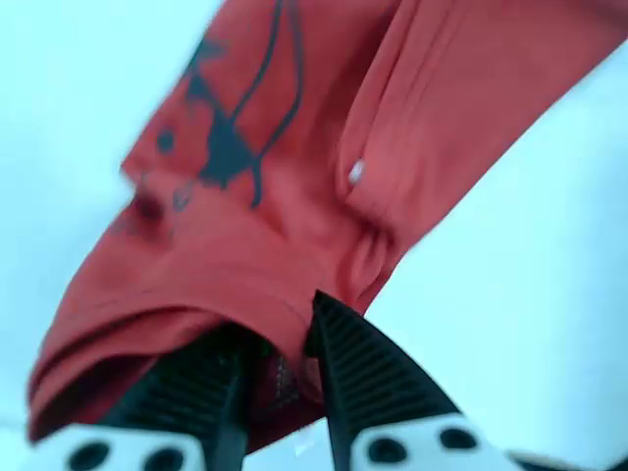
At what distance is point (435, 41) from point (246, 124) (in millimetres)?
90

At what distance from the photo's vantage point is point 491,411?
255mm

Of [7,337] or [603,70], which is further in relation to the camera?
[7,337]

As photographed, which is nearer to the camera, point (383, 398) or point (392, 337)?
point (383, 398)

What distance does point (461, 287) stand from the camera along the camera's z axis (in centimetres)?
23.3

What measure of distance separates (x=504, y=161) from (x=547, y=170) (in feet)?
0.068

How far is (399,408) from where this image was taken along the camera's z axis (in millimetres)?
83

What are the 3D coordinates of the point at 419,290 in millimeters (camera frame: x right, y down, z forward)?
(56, 30, 235)

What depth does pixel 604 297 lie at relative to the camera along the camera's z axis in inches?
9.03

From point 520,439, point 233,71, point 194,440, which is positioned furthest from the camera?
point 520,439

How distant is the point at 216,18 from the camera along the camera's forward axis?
0.634ft

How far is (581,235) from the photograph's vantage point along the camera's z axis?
220 mm

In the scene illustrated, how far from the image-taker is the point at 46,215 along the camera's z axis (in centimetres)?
23.4

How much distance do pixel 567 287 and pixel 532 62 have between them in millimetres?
114

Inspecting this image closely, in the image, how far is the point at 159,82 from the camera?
0.683ft

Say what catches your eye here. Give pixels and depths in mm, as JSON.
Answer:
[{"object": "red shirt", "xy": [295, 177], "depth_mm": 204}]

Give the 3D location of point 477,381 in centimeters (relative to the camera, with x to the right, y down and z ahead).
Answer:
(9.1, 8.2, 24.9)

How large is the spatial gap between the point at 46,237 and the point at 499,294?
24.2cm
